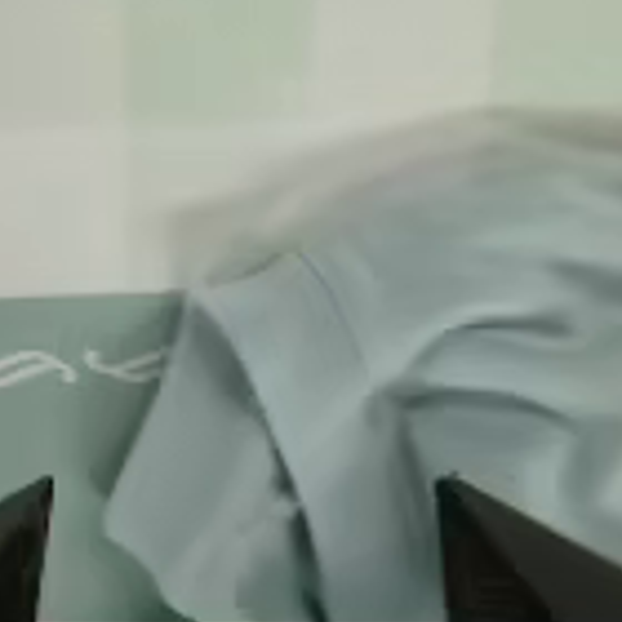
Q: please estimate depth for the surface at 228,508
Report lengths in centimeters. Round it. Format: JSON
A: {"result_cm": 29}
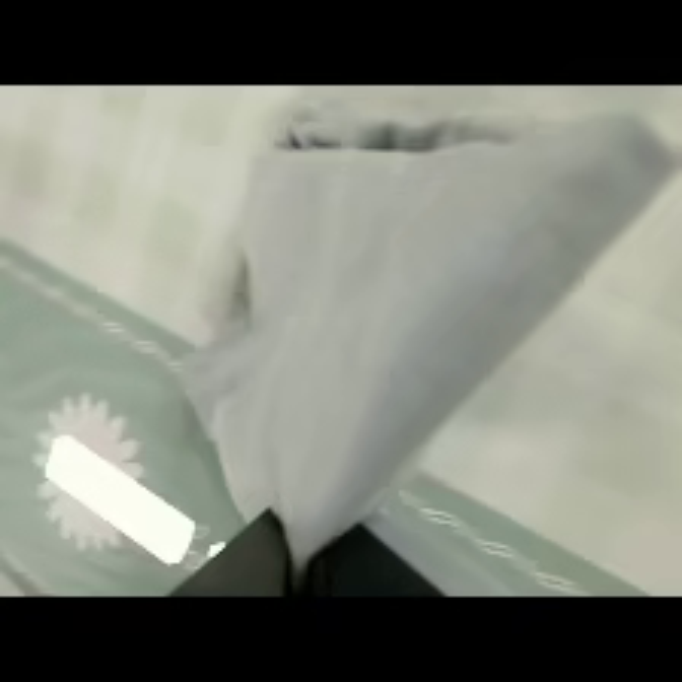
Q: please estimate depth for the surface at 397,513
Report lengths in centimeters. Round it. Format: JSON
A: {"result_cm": 43}
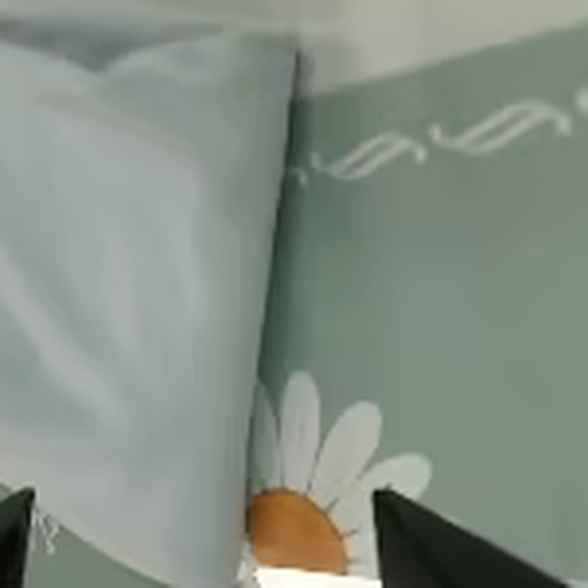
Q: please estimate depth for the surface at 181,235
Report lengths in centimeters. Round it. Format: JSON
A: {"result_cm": 27}
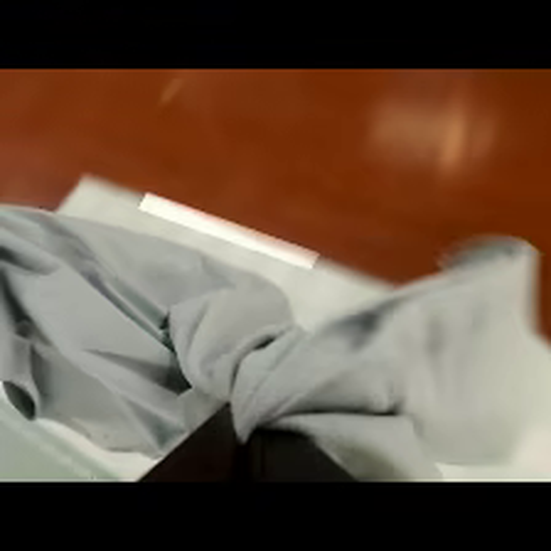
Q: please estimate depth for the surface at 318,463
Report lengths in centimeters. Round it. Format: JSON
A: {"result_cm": 14}
